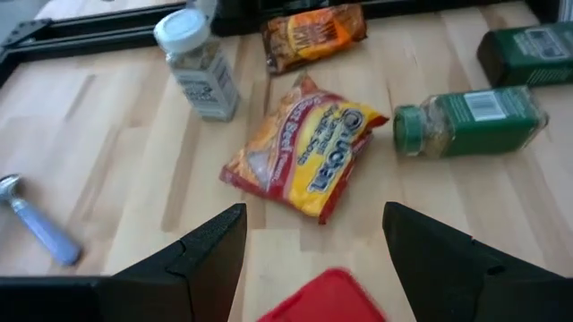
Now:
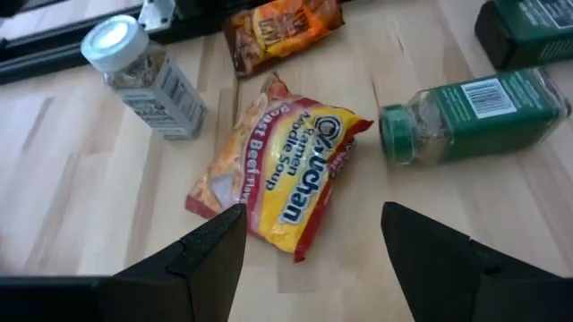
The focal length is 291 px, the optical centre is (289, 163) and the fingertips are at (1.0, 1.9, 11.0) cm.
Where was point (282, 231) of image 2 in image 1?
[311, 197]
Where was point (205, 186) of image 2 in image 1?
[242, 159]
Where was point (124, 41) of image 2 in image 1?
[192, 30]
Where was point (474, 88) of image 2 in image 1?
[473, 97]
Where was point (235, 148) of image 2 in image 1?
[272, 130]
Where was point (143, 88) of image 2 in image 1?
[199, 70]
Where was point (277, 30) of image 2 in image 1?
[307, 37]
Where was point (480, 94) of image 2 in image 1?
[478, 102]
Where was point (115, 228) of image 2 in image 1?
[154, 192]
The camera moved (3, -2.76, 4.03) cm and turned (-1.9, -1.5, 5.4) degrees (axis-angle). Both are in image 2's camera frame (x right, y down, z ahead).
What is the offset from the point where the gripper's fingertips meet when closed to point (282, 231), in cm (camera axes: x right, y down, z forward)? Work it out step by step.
In image 1: (311, 197)
Lens distortion: small
Corrected for the turn = (311, 197) rotated by (1.9, 1.5, -5.4) degrees = (321, 185)
Disparity in y = 185 − 231 = -46 px
Pixels from centre = 185 − 163 = 22 px
Depth = (focal length × move down − pixels from centre × move ahead) / disparity = (291 × (-2.76) − 22 × 4.03) / (-46) = (-803.16 − 88.66) / (-46) = -891.82 / (-46) = 19.4 cm
Right of the camera = (x − centre x) × depth / focal length = (282 − 289) × 19.4 / 291 = -0.5 cm
Down from the camera = (y − centre y) × depth / focal length = (231 − 163) × 19.4 / 291 = 4.5 cm
From the fingertips = (right, down, depth) − fingertips = (-0.5, 4.5, 19.4) − (1.0, 1.9, 11.0) = (-1.5, 2.6, 8.4) cm
Would the fingertips close on that exact spot? no
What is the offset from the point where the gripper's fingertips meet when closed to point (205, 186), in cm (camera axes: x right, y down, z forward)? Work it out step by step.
In image 1: (242, 159)
Lens distortion: small
Corrected for the turn = (242, 159) rotated by (1.9, 1.5, -5.4) degrees = (249, 153)
Disparity in x = 249 − 205 = 44 px
Pixels from centre = 249 − 289 = -40 px
Depth = (focal length × move right − pixels from centre × move ahead) / disparity = (291 × 3 − (-40) × 4.03) / 44 = (873 − (-161.2)) / 44 = 1034.2 / 44 = 23.5 cm
Right of the camera = (x − centre x) × depth / focal length = (205 − 289) × 23.5 / 291 = -6.8 cm
Down from the camera = (y − centre y) × depth / focal length = (186 − 163) × 23.5 / 291 = 1.9 cm
From the fingertips = (right, down, depth) − fingertips = (-6.8, 1.9, 23.5) − (1.0, 1.9, 11.0) = (-7.8, 0.0, 12.5) cm
Would the fingertips close on that exact spot? no
